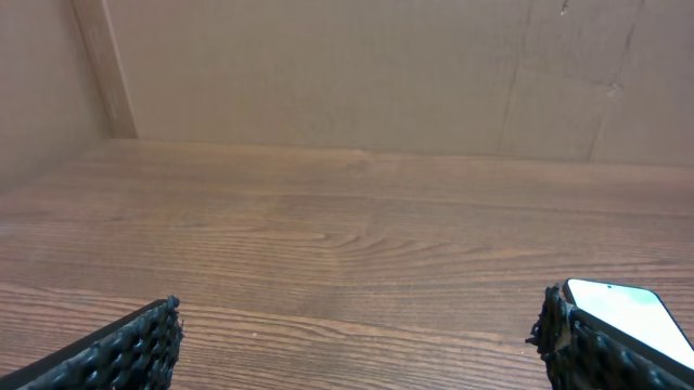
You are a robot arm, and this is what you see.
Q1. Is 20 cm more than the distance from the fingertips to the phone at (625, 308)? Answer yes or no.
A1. no

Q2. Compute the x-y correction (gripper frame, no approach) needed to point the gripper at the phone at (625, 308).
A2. 24.0 cm right; 14.8 cm down

